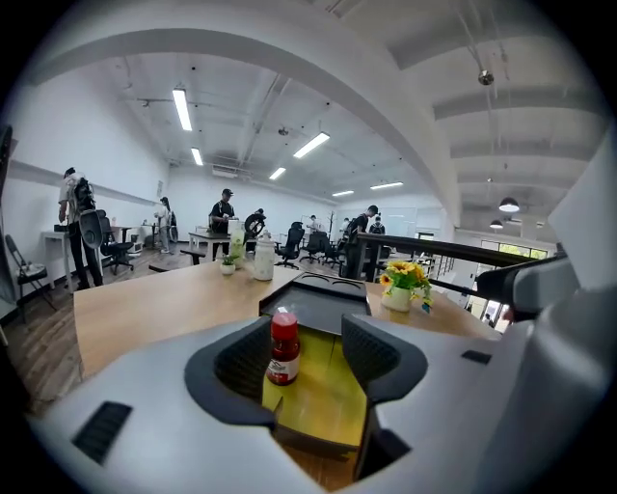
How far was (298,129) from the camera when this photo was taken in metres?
3.006

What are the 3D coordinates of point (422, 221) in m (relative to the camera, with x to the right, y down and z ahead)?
(4.053, -0.899, 4.402)

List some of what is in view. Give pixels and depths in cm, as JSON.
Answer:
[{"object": "bottle", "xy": [284, 346], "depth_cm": 14.8}]

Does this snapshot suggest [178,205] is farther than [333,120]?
Yes

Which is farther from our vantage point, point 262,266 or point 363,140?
point 363,140

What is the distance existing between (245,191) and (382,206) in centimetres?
516.8

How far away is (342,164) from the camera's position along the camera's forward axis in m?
4.517

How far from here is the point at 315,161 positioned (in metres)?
4.544

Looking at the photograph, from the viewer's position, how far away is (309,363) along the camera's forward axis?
0.651ft

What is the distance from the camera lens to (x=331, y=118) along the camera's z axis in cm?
252.3

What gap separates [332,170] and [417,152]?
3.981 metres

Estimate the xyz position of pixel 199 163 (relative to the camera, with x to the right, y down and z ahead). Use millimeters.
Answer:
(-3313, -2493, 3388)

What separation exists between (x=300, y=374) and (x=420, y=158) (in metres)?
2.394

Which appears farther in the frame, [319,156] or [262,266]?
[319,156]

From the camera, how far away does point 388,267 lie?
0.414 metres

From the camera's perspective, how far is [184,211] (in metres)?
3.778

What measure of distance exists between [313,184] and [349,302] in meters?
6.591

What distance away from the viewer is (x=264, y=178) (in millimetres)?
5104
